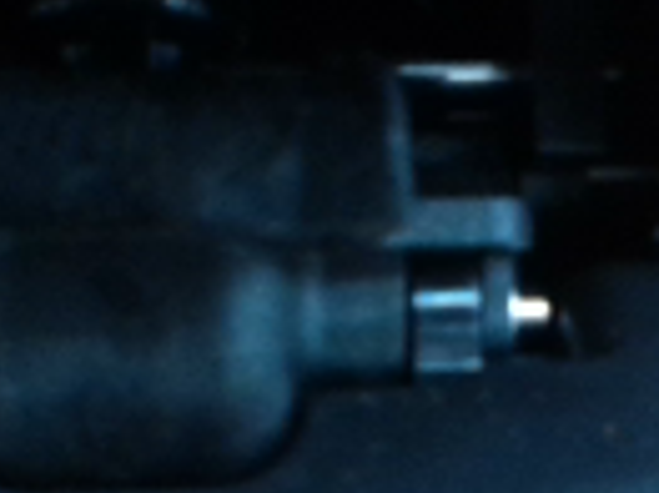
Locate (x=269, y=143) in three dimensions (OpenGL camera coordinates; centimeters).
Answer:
(-0.3, 0.5, -7.5)

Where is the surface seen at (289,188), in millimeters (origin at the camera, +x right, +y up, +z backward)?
(-2, 3, -74)

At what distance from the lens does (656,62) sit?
0.115 meters

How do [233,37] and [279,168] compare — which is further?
[233,37]

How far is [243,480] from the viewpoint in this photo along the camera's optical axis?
3.84 inches

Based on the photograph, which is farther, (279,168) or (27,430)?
(27,430)

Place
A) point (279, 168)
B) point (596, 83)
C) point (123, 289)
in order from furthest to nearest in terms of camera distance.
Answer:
point (596, 83)
point (123, 289)
point (279, 168)

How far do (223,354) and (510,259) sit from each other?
2.2 centimetres

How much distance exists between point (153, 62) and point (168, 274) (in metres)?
0.018

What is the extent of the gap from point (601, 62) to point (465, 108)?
0.46 inches

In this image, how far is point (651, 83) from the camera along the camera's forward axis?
0.116 m

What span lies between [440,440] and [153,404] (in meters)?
0.019

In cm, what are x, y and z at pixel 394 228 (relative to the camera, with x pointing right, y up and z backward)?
(0.3, 0.1, -7.3)

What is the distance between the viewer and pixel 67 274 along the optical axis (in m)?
0.095

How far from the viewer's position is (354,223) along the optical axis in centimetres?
7.3

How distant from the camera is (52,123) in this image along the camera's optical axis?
0.075 m

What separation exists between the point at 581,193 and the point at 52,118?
0.184 ft

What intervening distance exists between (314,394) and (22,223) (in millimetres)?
33

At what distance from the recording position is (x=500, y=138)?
0.119 m

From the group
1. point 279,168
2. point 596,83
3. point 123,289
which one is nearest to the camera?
point 279,168

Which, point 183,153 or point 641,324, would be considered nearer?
point 183,153

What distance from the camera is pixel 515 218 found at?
9.7 cm

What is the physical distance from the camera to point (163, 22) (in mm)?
104
